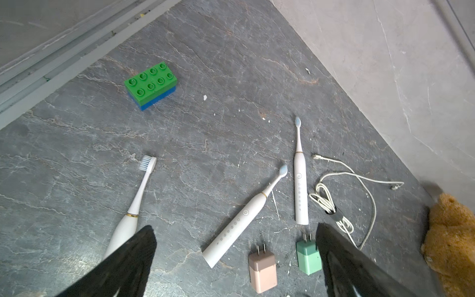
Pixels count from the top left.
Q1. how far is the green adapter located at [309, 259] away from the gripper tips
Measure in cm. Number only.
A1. 29.7

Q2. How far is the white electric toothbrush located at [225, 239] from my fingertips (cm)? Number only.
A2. 18.7

